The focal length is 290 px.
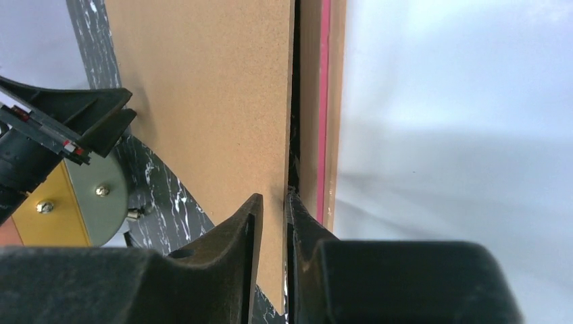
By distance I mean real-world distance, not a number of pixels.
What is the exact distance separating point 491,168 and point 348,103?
74mm

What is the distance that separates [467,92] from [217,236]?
112mm

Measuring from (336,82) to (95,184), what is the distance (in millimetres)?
485

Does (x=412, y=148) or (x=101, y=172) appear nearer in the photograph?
(x=412, y=148)

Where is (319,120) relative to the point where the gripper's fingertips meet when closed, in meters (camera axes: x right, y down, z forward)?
(0.026, -0.043, 0.016)

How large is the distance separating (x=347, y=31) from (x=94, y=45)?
516mm

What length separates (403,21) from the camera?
0.129 m

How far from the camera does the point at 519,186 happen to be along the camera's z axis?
11.5 cm

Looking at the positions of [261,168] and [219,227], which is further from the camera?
[261,168]

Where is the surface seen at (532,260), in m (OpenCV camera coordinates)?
(0.101, 0.039, 0.119)

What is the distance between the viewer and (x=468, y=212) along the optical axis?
0.132m

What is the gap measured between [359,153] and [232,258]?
0.113 metres

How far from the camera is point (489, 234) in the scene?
12.8cm

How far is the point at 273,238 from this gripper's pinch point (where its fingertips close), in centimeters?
4.8

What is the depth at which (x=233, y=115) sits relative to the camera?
0.648ft

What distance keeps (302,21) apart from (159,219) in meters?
0.447

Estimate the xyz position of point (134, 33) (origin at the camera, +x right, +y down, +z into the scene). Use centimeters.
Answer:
(-17.4, -15.0, 33.1)

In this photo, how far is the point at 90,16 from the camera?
0.465 meters

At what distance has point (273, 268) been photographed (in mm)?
193

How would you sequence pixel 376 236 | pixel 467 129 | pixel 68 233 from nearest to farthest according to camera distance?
pixel 467 129
pixel 376 236
pixel 68 233

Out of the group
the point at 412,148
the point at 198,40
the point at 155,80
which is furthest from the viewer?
the point at 155,80

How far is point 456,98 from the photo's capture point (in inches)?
4.82

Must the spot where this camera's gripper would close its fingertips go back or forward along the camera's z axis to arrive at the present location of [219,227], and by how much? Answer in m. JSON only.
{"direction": "back", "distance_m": 0.052}

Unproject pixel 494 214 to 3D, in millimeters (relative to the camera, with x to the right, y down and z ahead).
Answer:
(89, 21, 124)

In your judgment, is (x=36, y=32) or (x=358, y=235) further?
(x=36, y=32)

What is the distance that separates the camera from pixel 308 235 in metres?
0.088

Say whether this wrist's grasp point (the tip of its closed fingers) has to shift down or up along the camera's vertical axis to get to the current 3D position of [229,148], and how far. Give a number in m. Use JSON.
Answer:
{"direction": "up", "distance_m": 0.030}
